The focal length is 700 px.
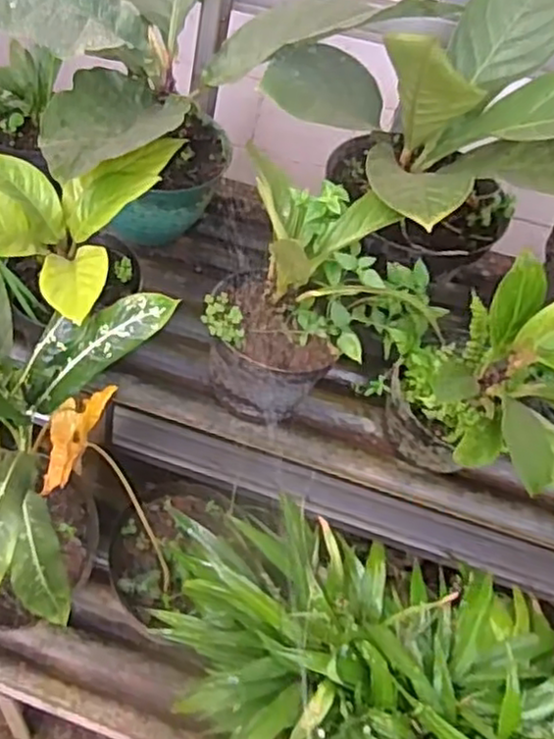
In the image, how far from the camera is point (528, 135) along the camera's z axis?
924mm

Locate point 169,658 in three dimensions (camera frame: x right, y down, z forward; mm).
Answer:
(-183, 438, 1151)

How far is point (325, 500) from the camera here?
1288mm

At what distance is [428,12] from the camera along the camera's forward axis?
863mm

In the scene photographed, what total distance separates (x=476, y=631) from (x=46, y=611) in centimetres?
53.8

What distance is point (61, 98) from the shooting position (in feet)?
2.73

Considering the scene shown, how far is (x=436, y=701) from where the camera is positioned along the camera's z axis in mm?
920

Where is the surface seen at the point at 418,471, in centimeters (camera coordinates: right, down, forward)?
(17.8, 12.7, 104.8)

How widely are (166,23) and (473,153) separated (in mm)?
493

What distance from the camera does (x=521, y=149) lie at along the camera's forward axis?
98.6 cm

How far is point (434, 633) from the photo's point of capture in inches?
38.31

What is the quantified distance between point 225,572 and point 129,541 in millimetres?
227

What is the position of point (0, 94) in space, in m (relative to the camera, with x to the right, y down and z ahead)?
(-0.433, -0.434, 0.992)

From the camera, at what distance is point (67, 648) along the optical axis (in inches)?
44.01

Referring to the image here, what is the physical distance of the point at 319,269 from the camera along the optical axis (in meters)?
0.92
